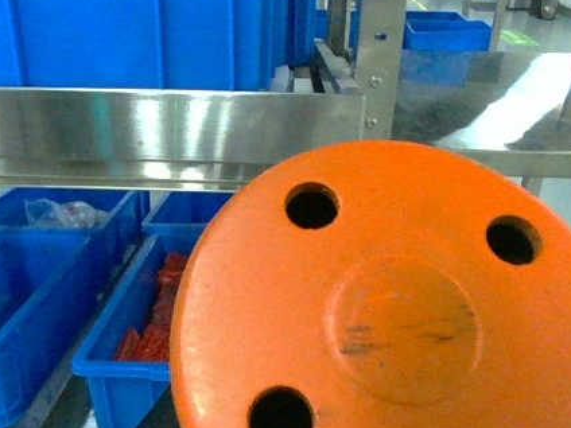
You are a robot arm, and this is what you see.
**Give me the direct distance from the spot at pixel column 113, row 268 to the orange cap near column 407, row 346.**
1315 mm.

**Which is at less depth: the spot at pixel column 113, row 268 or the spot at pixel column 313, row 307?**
The spot at pixel column 313, row 307.

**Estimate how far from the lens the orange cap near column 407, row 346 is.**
74 mm.

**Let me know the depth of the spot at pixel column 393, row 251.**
81 mm.

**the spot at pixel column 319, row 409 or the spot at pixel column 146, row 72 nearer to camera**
The spot at pixel column 319, row 409.

